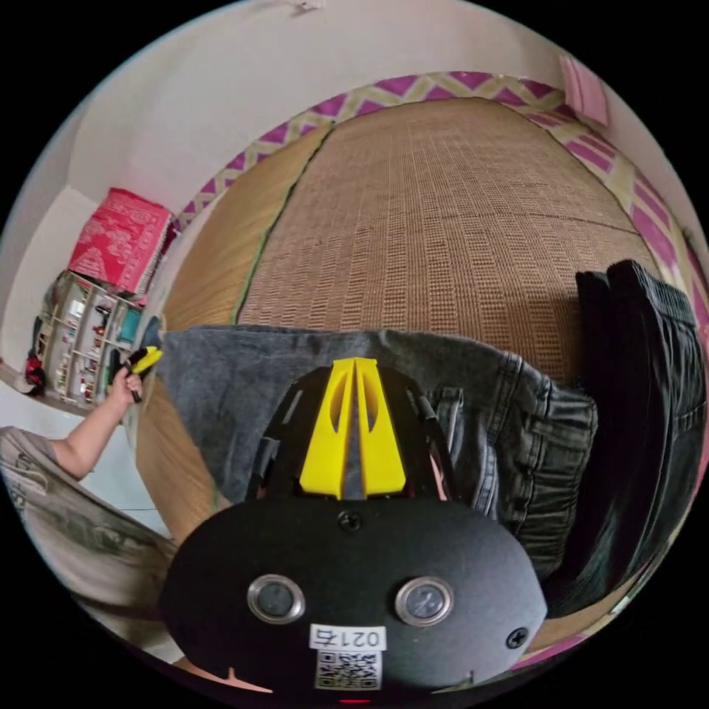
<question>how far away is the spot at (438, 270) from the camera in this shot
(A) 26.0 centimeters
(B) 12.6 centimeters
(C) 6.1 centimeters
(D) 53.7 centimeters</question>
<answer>A</answer>
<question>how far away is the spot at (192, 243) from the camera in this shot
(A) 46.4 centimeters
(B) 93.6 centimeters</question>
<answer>B</answer>
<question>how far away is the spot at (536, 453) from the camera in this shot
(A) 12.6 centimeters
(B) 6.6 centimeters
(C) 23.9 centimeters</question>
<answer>A</answer>
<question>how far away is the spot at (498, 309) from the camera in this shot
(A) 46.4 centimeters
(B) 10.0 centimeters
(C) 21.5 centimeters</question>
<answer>C</answer>
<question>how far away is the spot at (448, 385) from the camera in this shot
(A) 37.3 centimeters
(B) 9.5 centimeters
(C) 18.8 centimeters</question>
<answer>C</answer>
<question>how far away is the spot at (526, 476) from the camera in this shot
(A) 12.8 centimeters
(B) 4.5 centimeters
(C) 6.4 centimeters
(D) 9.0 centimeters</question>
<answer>A</answer>
